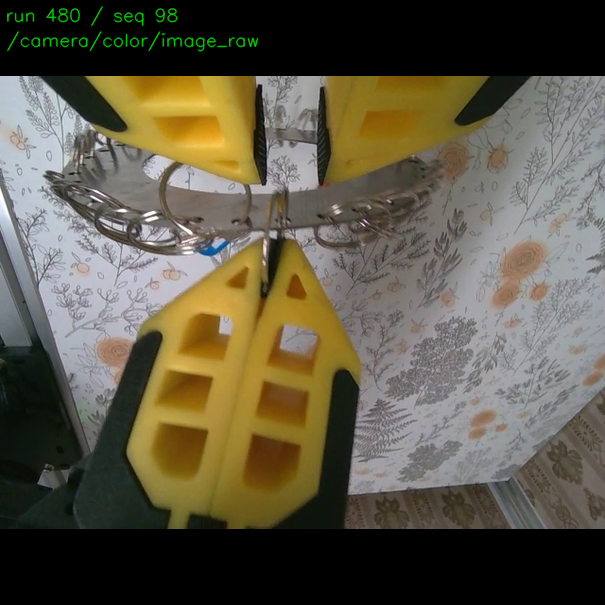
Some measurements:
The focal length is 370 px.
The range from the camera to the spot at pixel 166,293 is 31.6 cm.
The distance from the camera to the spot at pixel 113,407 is 7.5 cm.
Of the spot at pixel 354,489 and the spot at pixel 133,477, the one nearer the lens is the spot at pixel 133,477.
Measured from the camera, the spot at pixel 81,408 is 39.0 cm away.
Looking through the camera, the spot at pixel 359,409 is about 47.1 cm away.
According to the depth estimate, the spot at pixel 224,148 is 7.0 cm from the camera.
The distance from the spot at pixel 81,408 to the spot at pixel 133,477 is 38.5 cm.
